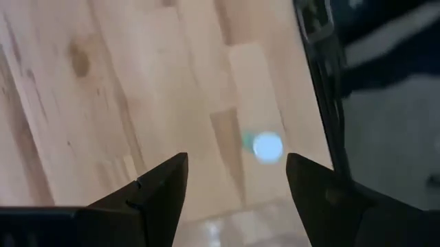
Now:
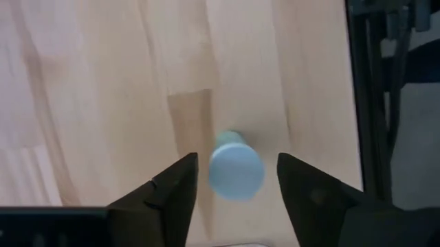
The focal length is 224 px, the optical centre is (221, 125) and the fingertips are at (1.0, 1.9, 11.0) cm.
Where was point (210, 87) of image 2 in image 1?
[234, 106]
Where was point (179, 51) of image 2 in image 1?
[213, 86]
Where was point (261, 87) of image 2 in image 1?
[265, 103]
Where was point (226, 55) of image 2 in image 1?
[242, 84]
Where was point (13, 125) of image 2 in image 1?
[109, 143]
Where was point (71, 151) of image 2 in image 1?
[148, 156]
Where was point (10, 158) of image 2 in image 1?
[107, 166]
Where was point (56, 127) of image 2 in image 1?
[138, 141]
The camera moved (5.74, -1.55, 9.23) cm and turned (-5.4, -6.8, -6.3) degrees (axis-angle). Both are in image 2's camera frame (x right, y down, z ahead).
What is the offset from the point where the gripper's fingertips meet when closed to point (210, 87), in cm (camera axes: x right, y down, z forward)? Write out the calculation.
In image 1: (234, 106)
Lens distortion: small
Corrected for the turn = (234, 106) rotated by (5.4, 6.8, 6.3) degrees = (265, 87)
Shift in x = 265 − 210 = 55 px
Pixels from centre = 265 − 221 = 44 px
Depth = (focal length × move right − pixels from centre × move ahead) ÷ shift = (224 × 5.74 − 44 × 9.23) ÷ 55 = (1285.76 − 406.12) ÷ 55 = 879.64 ÷ 55 = 16.0 cm
Right of the camera = (x − centre x) × depth ÷ focal length = (210 − 221) × 16.0 ÷ 224 = -0.8 cm
Down from the camera = (y − centre y) × depth ÷ focal length = (87 − 125) × 16.0 ÷ 224 = -2.7 cm
From the fingertips = (right, down, depth) − fingertips = (-0.8, -2.7, 16.0) − (1.0, 1.9, 11.0) = (-1.8, -4.6, 5.0) cm
Between the fingers? no
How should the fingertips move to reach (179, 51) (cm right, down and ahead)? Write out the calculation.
In image 1: (213, 86)
Lens distortion: small
Corrected for the turn = (213, 86) rotated by (5.4, 6.8, 6.3) degrees = (245, 64)
Shift in x = 245 − 179 = 66 px
Pixels from centre = 245 − 221 = 24 px
Depth = (focal length × move right − pixels from centre × move ahead) ÷ shift = (224 × 5.74 − 24 × 9.23) ÷ 66 = (1285.76 − 221.52) ÷ 66 = 1064.24 ÷ 66 = 16.1 cm
Right of the camera = (x − centre x) × depth ÷ focal length = (179 − 221) × 16.1 ÷ 224 = -3.0 cm
Down from the camera = (y − centre y) × depth ÷ focal length = (51 − 125) × 16.1 ÷ 224 = -5.3 cm
From the fingertips = (right, down, depth) − fingertips = (-3.0, -5.3, 16.1) − (1.0, 1.9, 11.0) = (-4.0, -7.2, 5.1) cm
Between the fingers? no
